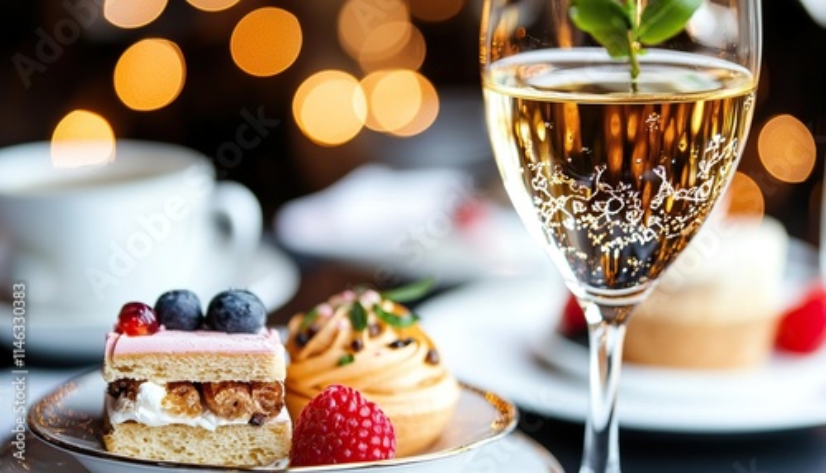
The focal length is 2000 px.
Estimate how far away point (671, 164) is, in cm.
45.6
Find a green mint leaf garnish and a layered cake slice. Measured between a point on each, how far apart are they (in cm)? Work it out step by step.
Green mint leaf garnish: pixel (410, 291), depth ~ 53.8 cm
Layered cake slice: pixel (197, 382), depth ~ 49.0 cm
Gap in the image plane ~ 5.6 cm
Depth gap = 53.8 - 49.0 = 4.8 cm
Straight-line distance = sqrt(gap in the image plane**2 + depth gap**2) = sqrt(5.6**2 + 4.8**2) = 7.4 cm
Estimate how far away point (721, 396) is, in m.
0.566
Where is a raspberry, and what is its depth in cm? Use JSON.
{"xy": [341, 430], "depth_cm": 46.8}
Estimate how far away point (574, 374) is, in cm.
58.3
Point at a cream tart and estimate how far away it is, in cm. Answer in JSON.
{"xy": [372, 363], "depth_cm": 52.5}
